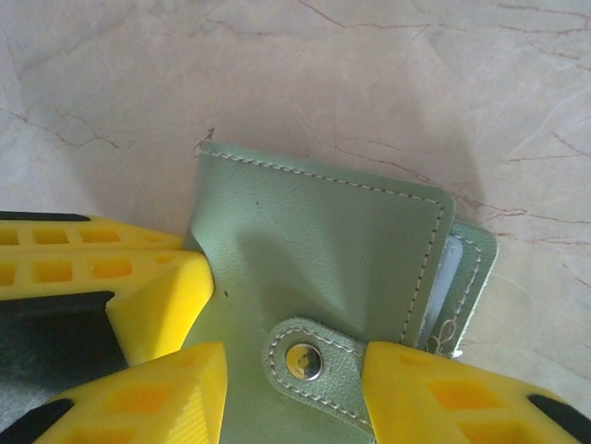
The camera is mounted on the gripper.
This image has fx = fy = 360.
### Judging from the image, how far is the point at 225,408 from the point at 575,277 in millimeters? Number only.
102

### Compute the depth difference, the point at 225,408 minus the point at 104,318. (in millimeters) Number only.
37

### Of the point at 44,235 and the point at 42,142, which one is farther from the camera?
point at 42,142

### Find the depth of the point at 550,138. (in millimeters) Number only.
82

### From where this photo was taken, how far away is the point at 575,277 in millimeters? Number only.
83

